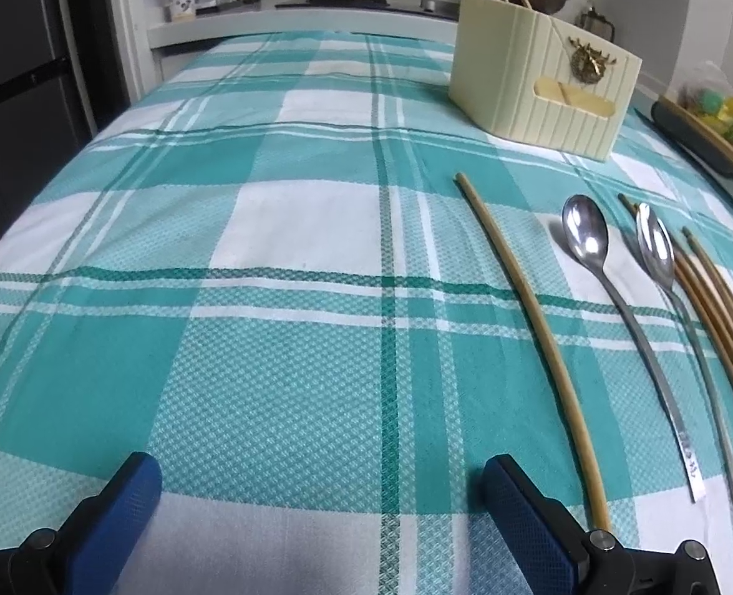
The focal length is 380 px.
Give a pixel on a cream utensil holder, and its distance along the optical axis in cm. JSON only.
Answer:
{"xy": [540, 90], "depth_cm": 26.8}

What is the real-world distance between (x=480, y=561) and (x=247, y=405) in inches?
3.51

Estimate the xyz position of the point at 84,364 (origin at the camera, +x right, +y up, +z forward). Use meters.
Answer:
(-0.109, -0.023, 0.119)

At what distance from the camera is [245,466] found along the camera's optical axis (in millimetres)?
103

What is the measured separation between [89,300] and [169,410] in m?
0.07

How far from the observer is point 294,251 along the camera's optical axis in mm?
171

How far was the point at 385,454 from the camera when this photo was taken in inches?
4.38

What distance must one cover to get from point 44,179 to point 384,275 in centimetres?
99.4

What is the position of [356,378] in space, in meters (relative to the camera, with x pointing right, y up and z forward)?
(-0.003, -0.028, 0.129)

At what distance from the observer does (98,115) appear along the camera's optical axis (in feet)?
1.97

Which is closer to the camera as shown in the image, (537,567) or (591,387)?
(537,567)

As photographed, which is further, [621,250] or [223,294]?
[621,250]

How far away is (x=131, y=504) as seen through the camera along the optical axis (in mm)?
74

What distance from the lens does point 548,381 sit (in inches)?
5.40

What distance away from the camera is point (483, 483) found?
104 mm

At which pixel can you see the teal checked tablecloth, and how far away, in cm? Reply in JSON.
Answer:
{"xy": [229, 340], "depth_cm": 13.4}

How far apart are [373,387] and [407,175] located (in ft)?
0.48

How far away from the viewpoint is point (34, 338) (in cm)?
12.2
